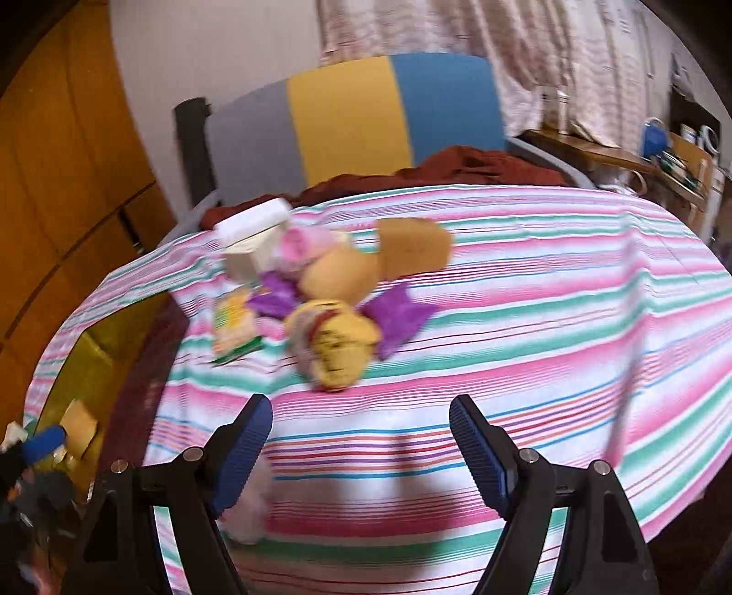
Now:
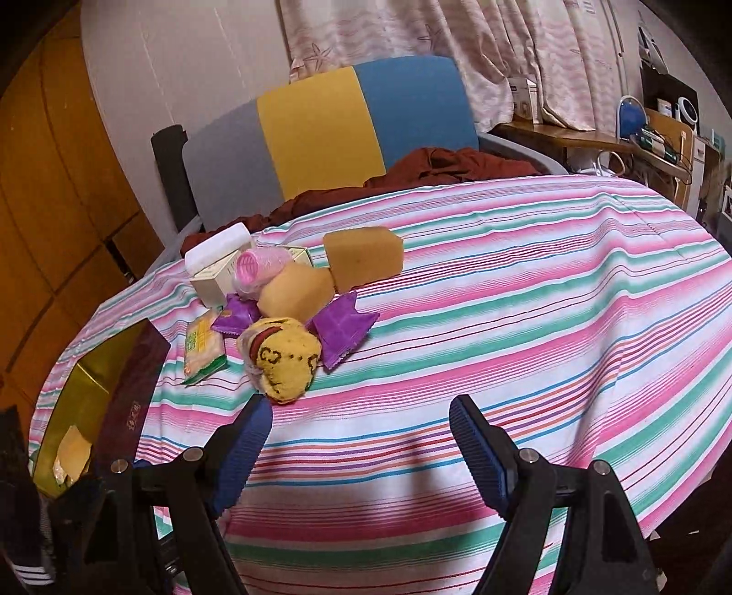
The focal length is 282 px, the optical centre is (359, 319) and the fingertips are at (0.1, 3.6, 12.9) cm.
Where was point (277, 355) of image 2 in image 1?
[338, 340]
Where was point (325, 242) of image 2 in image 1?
[379, 227]
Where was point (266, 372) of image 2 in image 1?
[324, 357]
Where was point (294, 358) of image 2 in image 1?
[356, 344]
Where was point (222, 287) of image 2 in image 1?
[257, 263]
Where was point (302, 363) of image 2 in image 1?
[361, 350]
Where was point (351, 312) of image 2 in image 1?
[407, 301]
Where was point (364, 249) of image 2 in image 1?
[416, 239]
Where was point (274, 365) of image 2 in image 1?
[334, 350]
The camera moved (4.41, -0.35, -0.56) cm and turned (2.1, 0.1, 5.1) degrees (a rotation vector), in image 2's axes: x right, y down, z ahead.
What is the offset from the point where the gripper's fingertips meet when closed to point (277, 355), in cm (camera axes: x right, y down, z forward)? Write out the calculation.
Match in image 1: (338, 340)
Lens distortion: small
Corrected for the turn = (338, 340) rotated by (-2.1, -0.1, -5.1) degrees = (340, 352)
Disparity in x = 340 - 277 = 63 px
Pixels from centre = 340 - 359 = -19 px
Depth = (focal length * move right - pixels from centre * move ahead) / disparity = (282 * 4.41 - (-19) * (-0.56)) / 63 = (1243.62 - 10.64) / 63 = 1232.98 / 63 = 19.6 cm
Right of the camera: about -5.8 cm
Down from the camera: about 2.6 cm
From the fingertips = (right, down, depth) - fingertips = (-5.8, 2.6, 19.6) - (0.1, 3.6, 12.9) = (-5.9, -1.0, 6.7) cm
Between the fingers? no
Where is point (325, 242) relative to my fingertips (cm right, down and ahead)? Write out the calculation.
Match in image 1: (379, 227)
Lens distortion: small
Corrected for the turn = (379, 227) rotated by (-2.1, -0.1, -5.1) degrees = (371, 237)
Disparity in x = 371 - 325 = 46 px
Pixels from centre = 371 - 359 = 12 px
Depth = (focal length * move right - pixels from centre * move ahead) / disparity = (282 * 4.41 - 12 * (-0.56)) / 46 = (1243.62 - (-6.72)) / 46 = 1250.34 / 46 = 27.2 cm
Right of the camera: about -3.3 cm
Down from the camera: about -7.7 cm
From the fingertips = (right, down, depth) - fingertips = (-3.3, -7.7, 27.2) - (0.1, 3.6, 12.9) = (-3.4, -11.3, 14.3) cm
Between the fingers? no
